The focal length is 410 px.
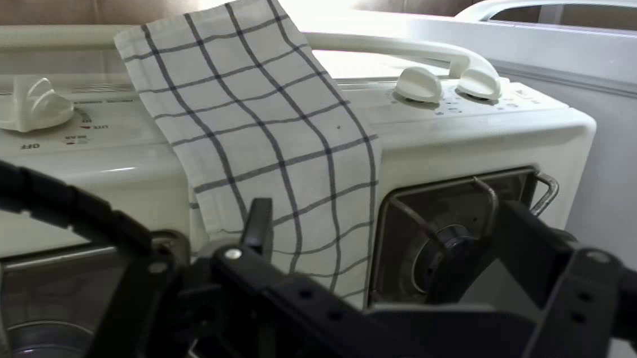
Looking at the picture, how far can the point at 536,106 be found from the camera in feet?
1.509

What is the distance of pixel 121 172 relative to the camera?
24.0 cm

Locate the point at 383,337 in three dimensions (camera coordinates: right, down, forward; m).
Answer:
(0.012, 0.029, 0.076)

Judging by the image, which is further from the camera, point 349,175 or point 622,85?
point 622,85

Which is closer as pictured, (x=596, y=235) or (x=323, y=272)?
(x=323, y=272)

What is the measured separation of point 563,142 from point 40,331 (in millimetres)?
498

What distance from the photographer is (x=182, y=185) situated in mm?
259

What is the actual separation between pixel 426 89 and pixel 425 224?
13.0cm

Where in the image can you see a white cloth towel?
(280, 124)

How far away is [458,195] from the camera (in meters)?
0.404

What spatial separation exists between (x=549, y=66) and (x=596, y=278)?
0.507 meters

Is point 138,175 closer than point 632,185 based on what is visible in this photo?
Yes

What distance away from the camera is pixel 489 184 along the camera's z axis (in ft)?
1.376

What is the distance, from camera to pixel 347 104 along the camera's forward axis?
1.080 ft

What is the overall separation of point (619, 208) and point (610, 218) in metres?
0.017

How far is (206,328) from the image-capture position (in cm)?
11.5

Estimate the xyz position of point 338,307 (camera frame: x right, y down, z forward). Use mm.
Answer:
(4, 27, 87)

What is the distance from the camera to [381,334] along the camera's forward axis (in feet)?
0.253
